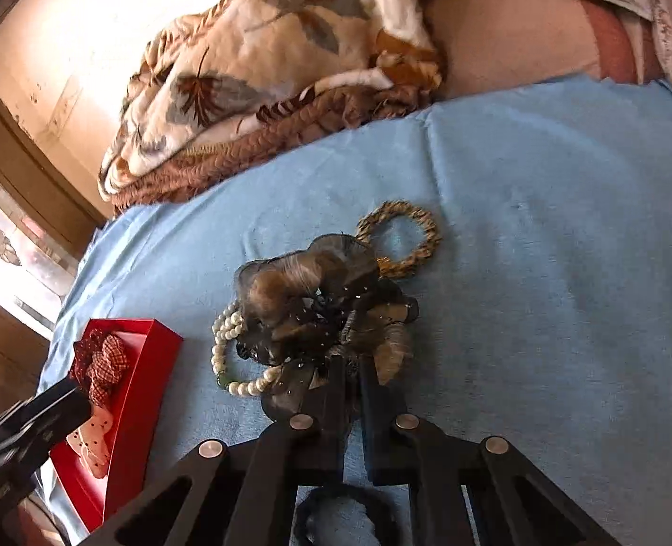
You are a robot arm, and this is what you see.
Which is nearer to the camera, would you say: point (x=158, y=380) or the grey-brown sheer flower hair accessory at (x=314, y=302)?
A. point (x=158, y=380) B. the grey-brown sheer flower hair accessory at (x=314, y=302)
B.
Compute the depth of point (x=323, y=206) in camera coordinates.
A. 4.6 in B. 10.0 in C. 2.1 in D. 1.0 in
B.
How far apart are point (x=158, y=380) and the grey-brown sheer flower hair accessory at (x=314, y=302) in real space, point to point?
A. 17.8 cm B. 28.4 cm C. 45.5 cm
A.
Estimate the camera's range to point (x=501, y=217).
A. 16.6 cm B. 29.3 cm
A.
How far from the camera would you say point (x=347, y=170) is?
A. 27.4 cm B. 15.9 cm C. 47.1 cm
A.
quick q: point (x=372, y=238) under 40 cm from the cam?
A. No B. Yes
B.
